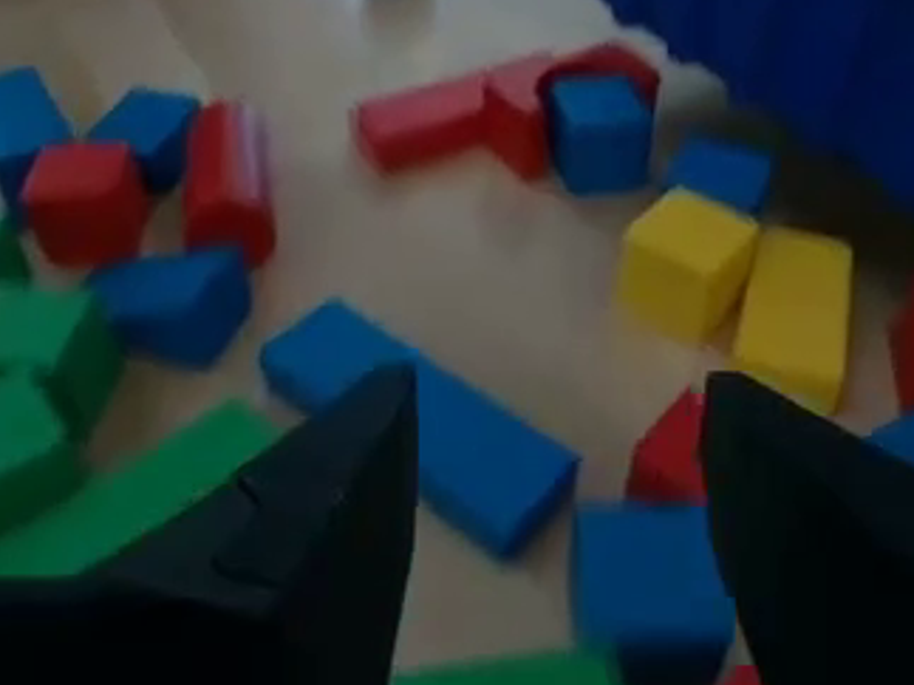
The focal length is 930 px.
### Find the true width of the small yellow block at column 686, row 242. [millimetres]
A grasp on the small yellow block at column 686, row 242 requires a jaw opening of about 38 mm.

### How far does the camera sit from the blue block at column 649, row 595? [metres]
Along the camera's viewing axis, the blue block at column 649, row 595 is 0.186 m out.

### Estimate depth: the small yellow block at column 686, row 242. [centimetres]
From the lens, the small yellow block at column 686, row 242 is about 26.9 cm away.

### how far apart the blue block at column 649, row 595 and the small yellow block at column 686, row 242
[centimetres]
A string stretched from the blue block at column 649, row 595 to the small yellow block at column 686, row 242 would measure 11.3 cm.

